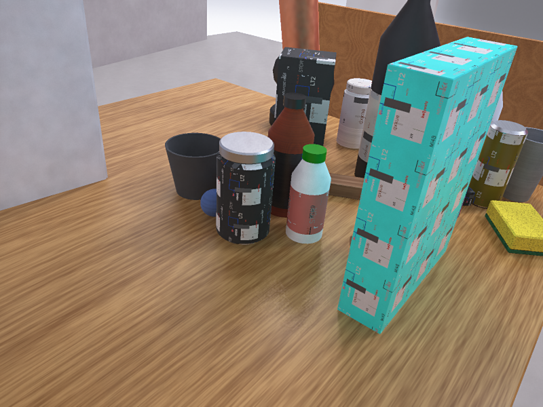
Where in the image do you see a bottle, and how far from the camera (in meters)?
[308, 196], 0.557 meters

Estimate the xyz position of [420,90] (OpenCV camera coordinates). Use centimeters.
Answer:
(11.6, -8.8, 34.3)

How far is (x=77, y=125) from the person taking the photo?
635 millimetres

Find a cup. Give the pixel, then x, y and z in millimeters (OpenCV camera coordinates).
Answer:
[527, 168], at (408, -56, 702)

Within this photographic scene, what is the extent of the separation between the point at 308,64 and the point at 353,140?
0.278m

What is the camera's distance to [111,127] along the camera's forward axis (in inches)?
34.69

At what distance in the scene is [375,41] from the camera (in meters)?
1.223

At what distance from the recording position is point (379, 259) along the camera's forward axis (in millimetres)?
429

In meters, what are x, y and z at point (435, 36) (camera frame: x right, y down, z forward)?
(0.235, -0.239, 0.631)

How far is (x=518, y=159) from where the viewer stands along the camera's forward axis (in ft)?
2.312

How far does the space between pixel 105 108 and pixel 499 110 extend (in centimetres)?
78.3

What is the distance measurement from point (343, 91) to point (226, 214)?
907 millimetres

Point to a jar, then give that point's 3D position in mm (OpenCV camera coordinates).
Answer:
[353, 113], at (154, -170, 830)

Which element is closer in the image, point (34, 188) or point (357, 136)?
point (34, 188)

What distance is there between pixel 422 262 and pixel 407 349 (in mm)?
101

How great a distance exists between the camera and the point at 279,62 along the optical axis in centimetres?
61.4

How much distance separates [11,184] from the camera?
607mm

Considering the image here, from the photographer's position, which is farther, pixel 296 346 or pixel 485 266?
pixel 485 266

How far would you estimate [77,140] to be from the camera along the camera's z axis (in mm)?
645

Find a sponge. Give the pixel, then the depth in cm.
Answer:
(516,226), 61.4 cm

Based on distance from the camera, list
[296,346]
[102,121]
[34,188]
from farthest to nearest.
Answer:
[102,121] → [34,188] → [296,346]
